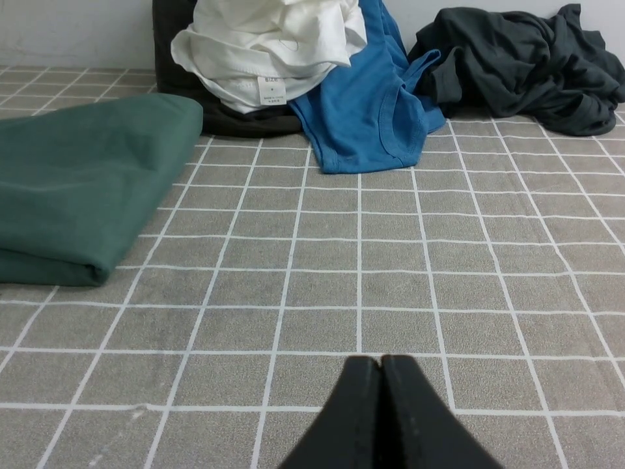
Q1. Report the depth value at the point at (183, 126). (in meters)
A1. 0.512 meters

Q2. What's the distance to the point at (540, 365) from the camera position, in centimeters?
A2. 32.8 centimeters

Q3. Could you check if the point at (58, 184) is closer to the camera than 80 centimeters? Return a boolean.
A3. true

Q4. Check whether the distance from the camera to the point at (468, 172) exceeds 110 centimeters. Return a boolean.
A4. false

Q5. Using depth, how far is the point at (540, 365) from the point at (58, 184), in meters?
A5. 0.338 meters

